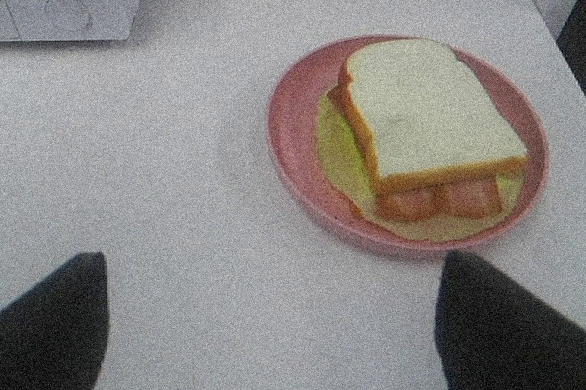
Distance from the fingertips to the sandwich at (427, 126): 12.2 inches.
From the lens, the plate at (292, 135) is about 17.9 inches away.
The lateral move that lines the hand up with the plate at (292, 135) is 0.8 inches to the right.
